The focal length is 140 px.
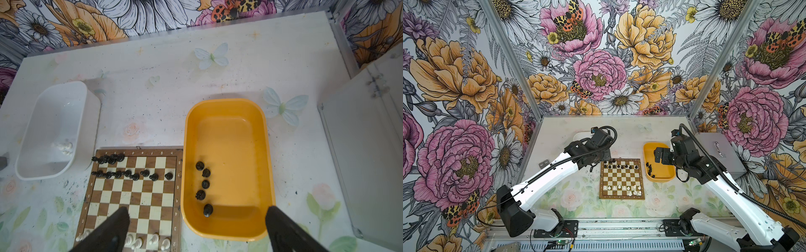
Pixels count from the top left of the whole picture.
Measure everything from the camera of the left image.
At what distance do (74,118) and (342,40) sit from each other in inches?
32.42

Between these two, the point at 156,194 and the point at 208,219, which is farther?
the point at 156,194

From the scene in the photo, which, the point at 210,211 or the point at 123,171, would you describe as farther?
the point at 123,171

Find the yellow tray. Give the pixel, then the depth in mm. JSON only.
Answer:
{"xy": [235, 163], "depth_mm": 322}

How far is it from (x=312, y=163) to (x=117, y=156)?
44.6 centimetres

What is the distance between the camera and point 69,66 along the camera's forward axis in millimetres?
517

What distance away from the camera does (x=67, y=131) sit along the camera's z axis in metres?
0.425

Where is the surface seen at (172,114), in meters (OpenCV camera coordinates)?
(-0.071, -0.047, 0.390)

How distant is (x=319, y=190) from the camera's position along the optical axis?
0.286 meters

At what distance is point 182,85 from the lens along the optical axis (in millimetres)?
414

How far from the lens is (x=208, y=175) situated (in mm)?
319

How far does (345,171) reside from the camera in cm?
27.0

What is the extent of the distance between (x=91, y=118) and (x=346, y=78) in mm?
663

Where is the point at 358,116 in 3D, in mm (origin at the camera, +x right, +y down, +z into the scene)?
(275, -27, 241)

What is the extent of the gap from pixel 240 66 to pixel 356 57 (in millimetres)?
332

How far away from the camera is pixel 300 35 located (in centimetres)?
40.4

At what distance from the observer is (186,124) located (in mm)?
300

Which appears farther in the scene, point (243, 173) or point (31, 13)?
point (31, 13)
